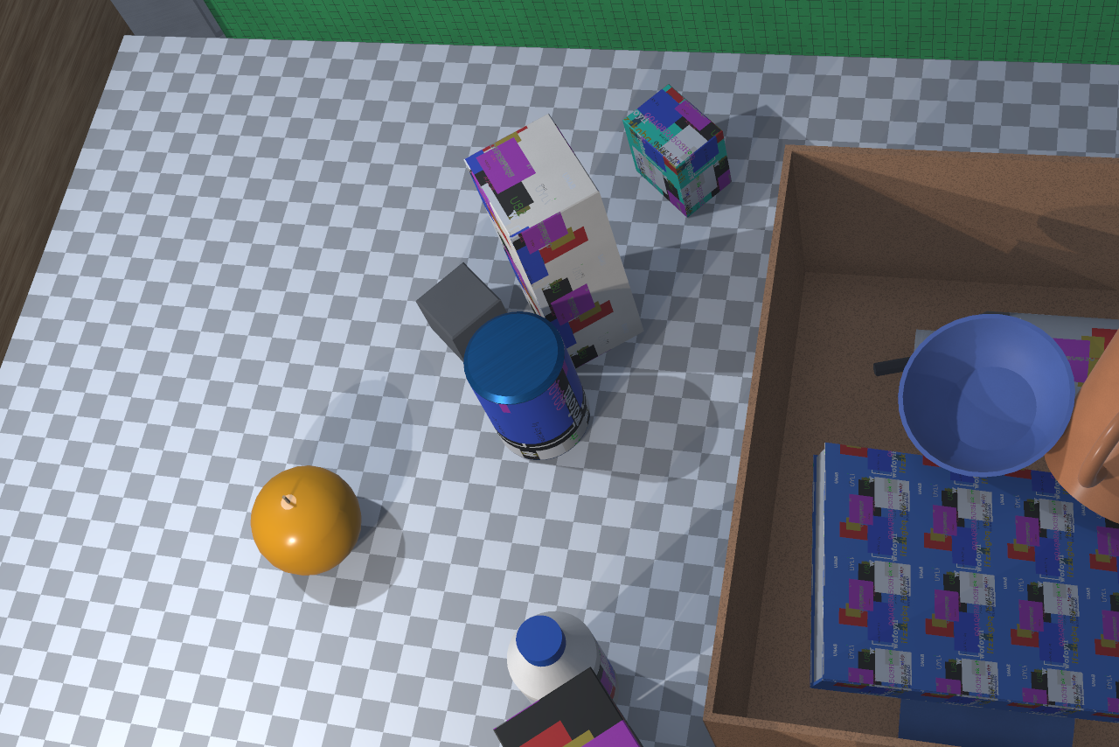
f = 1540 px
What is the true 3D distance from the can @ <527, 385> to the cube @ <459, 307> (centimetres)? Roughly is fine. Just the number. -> 14
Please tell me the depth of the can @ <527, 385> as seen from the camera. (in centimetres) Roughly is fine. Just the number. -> 108
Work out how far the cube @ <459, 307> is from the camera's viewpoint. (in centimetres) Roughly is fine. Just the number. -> 119
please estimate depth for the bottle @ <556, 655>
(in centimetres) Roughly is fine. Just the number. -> 97
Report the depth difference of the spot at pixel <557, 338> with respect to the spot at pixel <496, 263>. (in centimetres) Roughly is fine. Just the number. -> -17
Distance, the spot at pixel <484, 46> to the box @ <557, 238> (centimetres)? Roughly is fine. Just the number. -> 38
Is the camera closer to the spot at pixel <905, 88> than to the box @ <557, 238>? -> No
